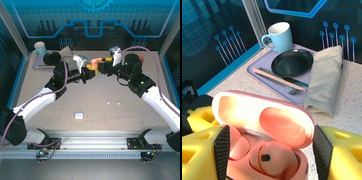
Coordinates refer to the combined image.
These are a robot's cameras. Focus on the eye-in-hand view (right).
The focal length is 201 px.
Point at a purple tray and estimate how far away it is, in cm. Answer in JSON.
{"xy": [257, 67], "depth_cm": 77.1}
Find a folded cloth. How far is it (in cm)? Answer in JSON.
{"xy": [324, 79], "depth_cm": 58.5}
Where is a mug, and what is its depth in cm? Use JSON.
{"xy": [279, 36], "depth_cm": 73.2}
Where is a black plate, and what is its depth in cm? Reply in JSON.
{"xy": [292, 63], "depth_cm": 72.0}
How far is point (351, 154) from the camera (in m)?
0.064
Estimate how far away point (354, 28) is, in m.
0.580
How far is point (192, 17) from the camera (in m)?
0.711
